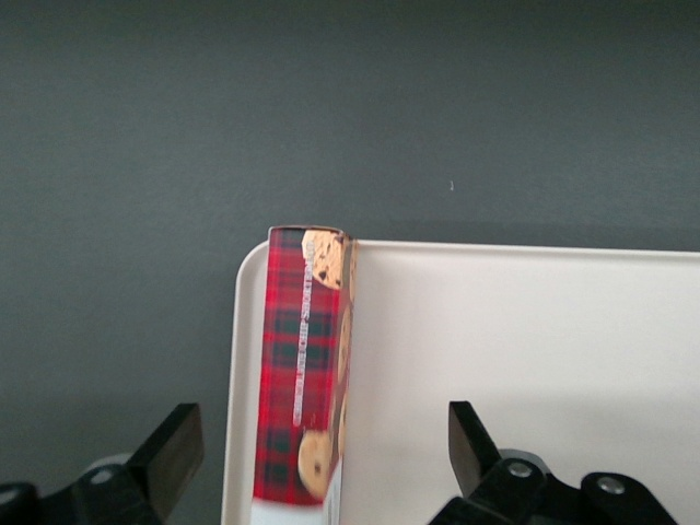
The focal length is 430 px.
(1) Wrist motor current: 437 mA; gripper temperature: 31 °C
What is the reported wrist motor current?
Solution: 437 mA
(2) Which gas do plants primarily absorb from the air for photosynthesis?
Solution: Carbon dioxide
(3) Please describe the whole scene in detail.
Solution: A long, narrow carton with a red and dark plaid pattern and pictures of chocolate chip cookies rests at the left side of a white tray. The tray lies on a plain dark grey surface. Two black gripper fingers enter the view from the bottom left and bottom right.
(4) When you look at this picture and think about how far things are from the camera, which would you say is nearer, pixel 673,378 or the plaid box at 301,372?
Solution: plaid box at 301,372
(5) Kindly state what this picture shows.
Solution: The picture shows a plaid carton with cookie images on a white tray, set on a dark grey surface, with black gripper fingers in the foreground.
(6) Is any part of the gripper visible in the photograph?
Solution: Yes, two black gripper fingers are visible at the bottom of the photograph.
